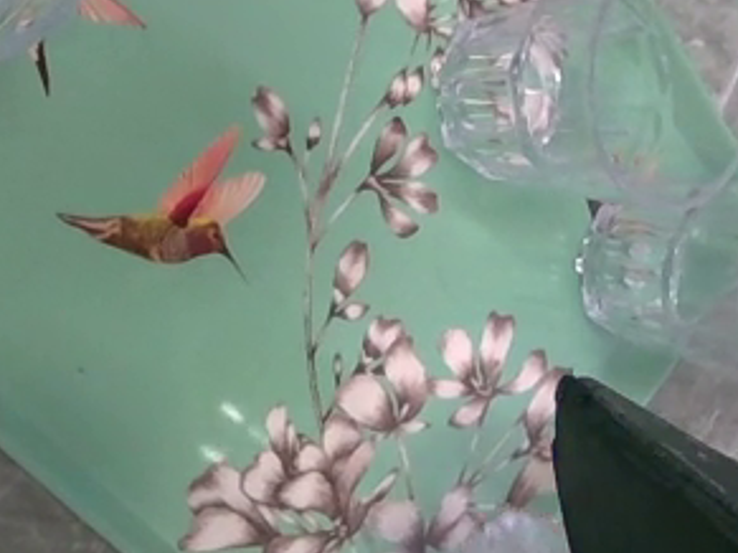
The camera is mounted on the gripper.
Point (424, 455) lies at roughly 40.3 centimeters from the camera.
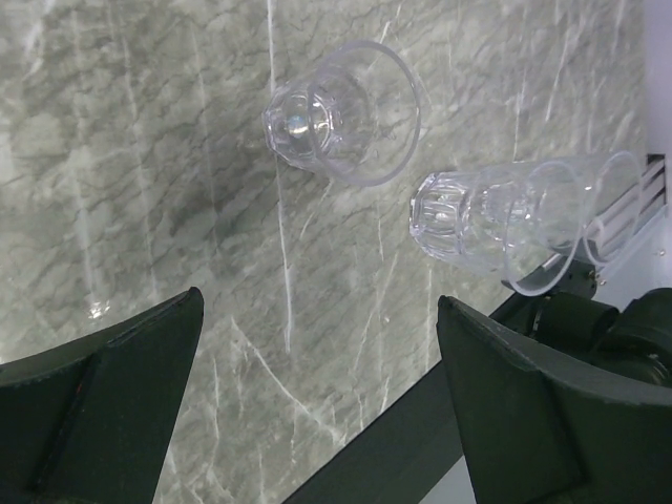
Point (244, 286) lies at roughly 24.7 centimeters from the camera.
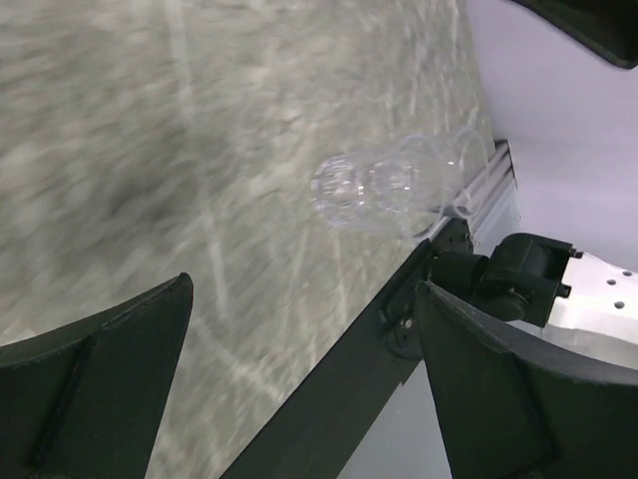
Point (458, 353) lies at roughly 10.3 centimeters from the camera.
